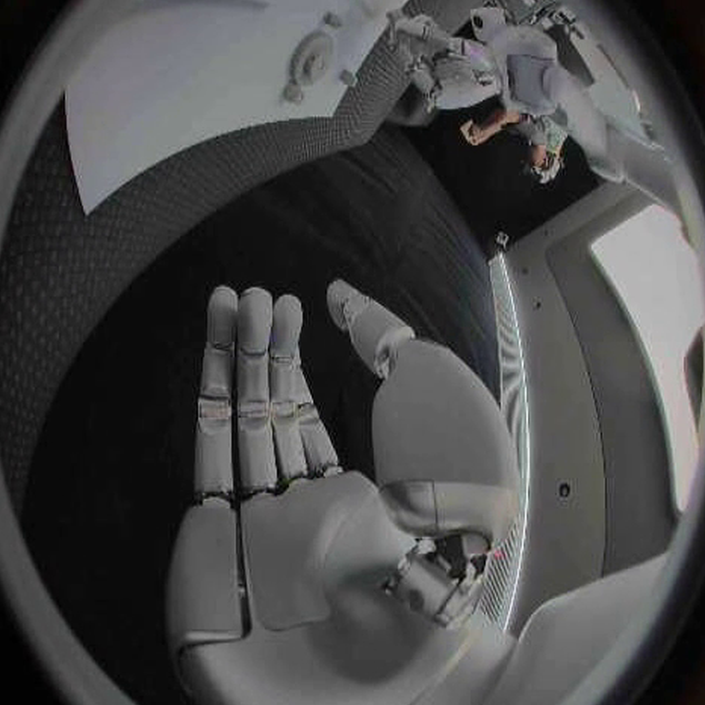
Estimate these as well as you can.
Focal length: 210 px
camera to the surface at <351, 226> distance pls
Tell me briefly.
The camera is 0.889 m from the surface at <351, 226>.
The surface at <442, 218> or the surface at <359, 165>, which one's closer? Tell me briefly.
That would be the surface at <359, 165>.
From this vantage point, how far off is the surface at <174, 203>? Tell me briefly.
The depth is 0.142 m.
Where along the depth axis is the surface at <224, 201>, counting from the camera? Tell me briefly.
Approximately 0.217 m.
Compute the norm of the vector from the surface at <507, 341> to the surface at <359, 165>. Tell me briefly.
Straight line: 1.943 m.
